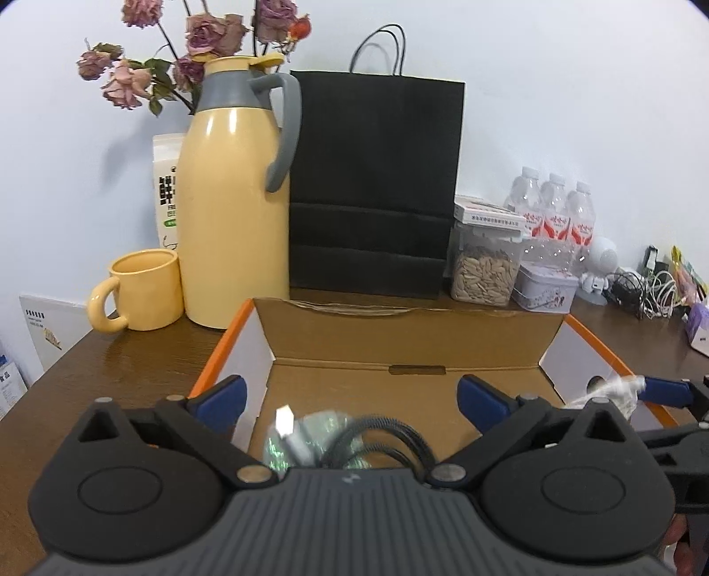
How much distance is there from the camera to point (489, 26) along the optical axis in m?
0.410

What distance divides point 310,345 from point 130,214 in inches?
21.80

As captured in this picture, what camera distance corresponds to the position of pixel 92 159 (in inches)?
20.60

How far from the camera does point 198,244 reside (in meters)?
0.330

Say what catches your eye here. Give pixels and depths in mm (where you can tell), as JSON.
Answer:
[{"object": "cardboard box", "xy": [399, 337], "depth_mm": 308}, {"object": "black paper bag", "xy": [372, 177], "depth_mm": 441}, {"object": "yellow mug", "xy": [142, 289], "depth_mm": 326}, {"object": "yellow jug", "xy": [235, 199], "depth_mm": 314}, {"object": "braided cable", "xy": [381, 437]}]

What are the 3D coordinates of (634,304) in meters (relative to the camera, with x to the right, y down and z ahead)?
(0.591, 0.017, 0.506)

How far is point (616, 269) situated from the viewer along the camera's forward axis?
1.798ft

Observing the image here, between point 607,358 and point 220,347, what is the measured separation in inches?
12.75

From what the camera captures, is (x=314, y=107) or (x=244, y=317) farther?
(x=314, y=107)

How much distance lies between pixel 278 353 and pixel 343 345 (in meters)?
0.064

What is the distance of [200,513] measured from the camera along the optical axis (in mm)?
44

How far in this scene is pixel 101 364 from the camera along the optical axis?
0.275 m

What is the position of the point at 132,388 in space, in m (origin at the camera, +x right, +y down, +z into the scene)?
(-0.209, 0.087, 0.254)

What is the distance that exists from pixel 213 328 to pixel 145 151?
0.442 metres

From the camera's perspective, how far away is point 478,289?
0.478 metres

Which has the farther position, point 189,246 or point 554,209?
point 554,209

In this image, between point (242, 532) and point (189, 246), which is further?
point (189, 246)

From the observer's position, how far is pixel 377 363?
1.051ft
